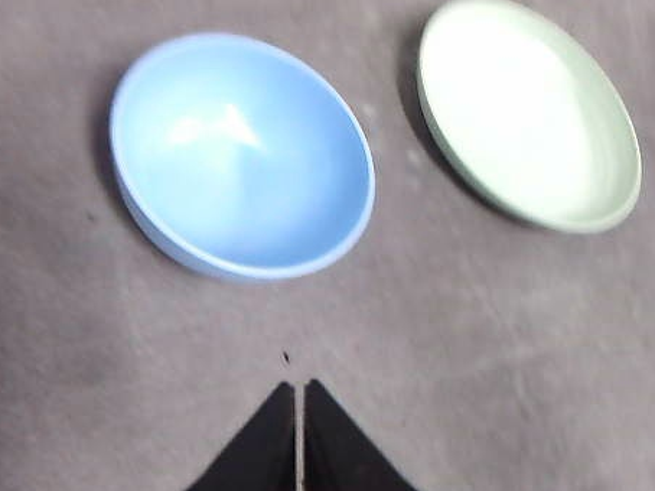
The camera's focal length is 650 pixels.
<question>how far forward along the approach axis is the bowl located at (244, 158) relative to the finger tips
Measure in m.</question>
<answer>Approximately 0.271 m.</answer>
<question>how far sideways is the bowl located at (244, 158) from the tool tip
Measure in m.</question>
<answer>0.034 m left, approximately.</answer>
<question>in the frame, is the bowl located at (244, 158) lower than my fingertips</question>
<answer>No.</answer>
